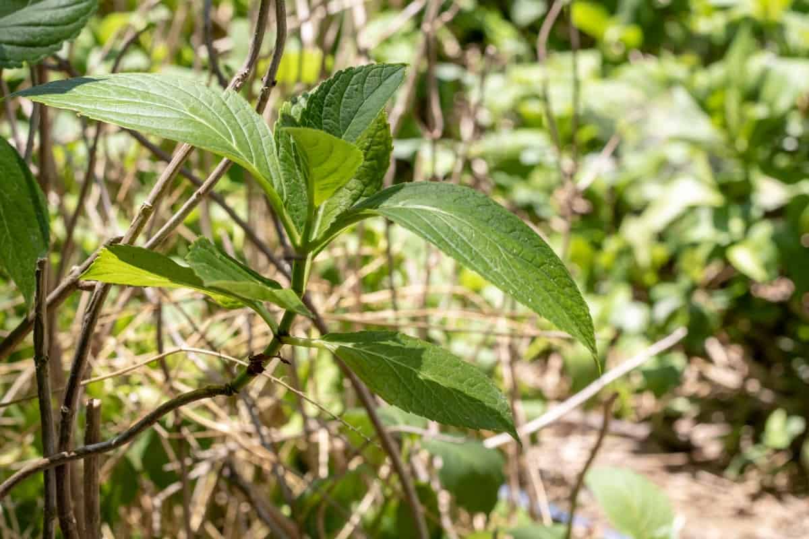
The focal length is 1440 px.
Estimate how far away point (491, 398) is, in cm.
57.8
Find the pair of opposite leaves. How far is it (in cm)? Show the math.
Location: (327, 178)
Opposite edges: (44, 85), (594, 352)
Size in pixels = √((594 - 44)² + (352 - 85)²) = 611 px
Physical size ≈ 24.2 cm
Distance = focal length × physical size / size in pixels = 1440 × 24.2 / 611 = 57.0 cm
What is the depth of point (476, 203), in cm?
57.0
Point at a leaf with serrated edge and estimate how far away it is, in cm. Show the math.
Location: (174, 116)
Opposite edges: (17, 92), (274, 150)
Size in pixels = √((274 - 17)² + (150 - 92)²) = 263 px
Physical size ≈ 10.4 cm
Distance = focal length × physical size / size in pixels = 1440 × 10.4 / 263 = 56.9 cm
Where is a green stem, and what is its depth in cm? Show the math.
Location: (282, 325)
Opposite edges: (238, 391), (310, 255)
Size in pixels = √((310 - 238)² + (391 - 255)²) = 154 px
Physical size ≈ 6.1 cm
Distance = focal length × physical size / size in pixels = 1440 × 6.1 / 154 = 57.0 cm
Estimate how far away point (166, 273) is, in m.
0.546
